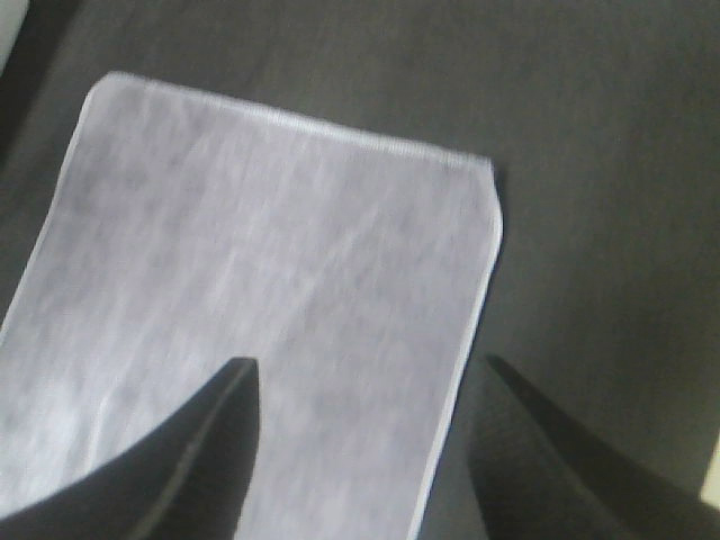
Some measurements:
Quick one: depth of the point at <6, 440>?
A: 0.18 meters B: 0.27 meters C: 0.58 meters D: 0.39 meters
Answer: D
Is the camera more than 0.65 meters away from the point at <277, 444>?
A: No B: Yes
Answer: A
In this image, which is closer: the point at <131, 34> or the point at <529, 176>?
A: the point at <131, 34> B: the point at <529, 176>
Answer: B
